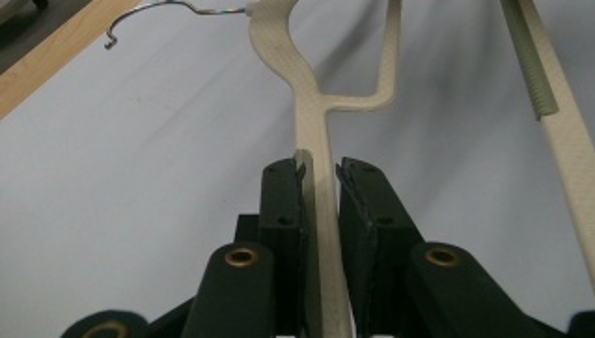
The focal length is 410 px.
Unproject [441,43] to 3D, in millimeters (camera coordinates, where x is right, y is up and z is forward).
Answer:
(88, 77, 253)

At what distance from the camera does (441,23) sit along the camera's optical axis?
0.855 feet

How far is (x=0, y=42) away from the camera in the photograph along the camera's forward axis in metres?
1.51

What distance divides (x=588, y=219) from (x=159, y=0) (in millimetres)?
352

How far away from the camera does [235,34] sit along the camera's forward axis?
0.990 ft

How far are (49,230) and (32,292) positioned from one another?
39 mm

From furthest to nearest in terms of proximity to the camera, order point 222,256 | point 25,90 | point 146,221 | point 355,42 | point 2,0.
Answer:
1. point 2,0
2. point 25,90
3. point 355,42
4. point 146,221
5. point 222,256

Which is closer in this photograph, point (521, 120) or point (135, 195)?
point (521, 120)

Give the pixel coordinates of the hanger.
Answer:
(312, 133)

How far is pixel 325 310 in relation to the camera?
0.269 feet

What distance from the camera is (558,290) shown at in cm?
17.5

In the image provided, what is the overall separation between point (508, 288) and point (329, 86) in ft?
0.48

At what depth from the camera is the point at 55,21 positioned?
1.50 m

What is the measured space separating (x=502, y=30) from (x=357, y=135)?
0.11 metres

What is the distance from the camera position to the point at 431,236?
0.650ft

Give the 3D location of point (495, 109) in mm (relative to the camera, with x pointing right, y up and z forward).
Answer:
(106, 32, 223)

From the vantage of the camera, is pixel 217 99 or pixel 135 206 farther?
pixel 217 99

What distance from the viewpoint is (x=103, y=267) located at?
23.0 centimetres
